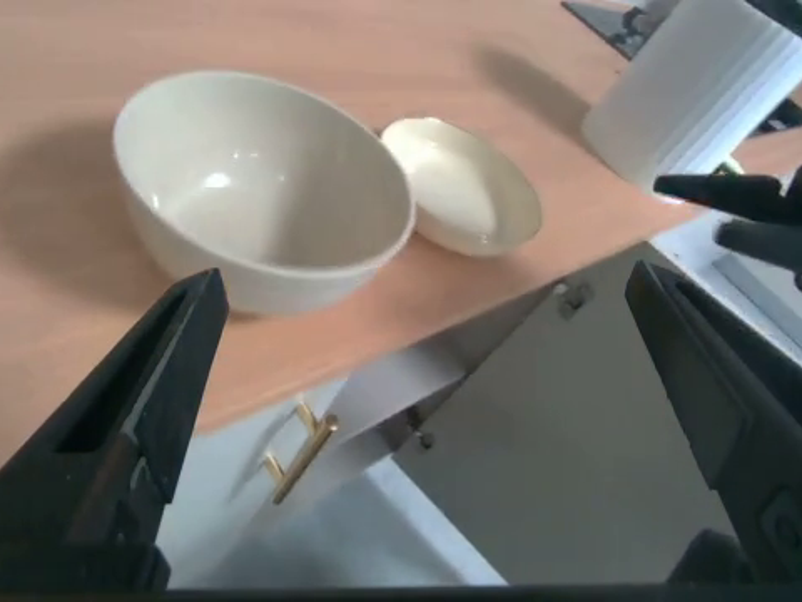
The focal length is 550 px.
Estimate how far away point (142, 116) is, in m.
0.255
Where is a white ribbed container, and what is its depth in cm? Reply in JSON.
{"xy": [700, 84], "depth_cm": 47.3}
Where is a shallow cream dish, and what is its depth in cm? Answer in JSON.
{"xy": [466, 181], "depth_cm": 43.9}
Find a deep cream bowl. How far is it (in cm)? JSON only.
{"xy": [263, 189], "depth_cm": 31.7}
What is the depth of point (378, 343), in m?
0.306
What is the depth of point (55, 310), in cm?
24.1
